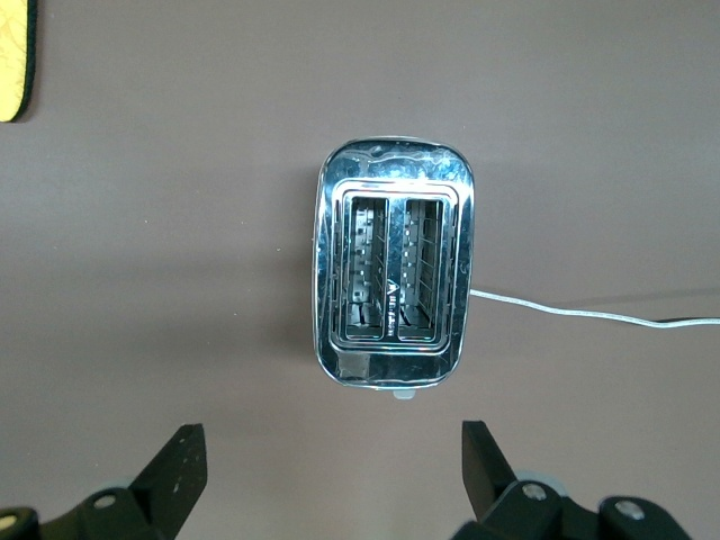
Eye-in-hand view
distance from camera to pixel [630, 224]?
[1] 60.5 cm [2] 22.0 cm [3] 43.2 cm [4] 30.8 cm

1

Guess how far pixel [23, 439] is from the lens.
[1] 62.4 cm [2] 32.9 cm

1

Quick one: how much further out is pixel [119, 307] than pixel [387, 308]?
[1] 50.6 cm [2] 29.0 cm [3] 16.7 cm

3

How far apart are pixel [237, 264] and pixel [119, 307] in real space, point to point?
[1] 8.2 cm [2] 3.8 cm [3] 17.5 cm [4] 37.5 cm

3

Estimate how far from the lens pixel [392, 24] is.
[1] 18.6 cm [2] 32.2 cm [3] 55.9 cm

3

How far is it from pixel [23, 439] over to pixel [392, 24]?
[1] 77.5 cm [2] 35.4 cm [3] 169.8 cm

1

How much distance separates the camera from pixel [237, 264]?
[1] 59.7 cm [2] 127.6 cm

1

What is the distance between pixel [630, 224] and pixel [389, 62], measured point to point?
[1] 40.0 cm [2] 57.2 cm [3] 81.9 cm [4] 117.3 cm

1

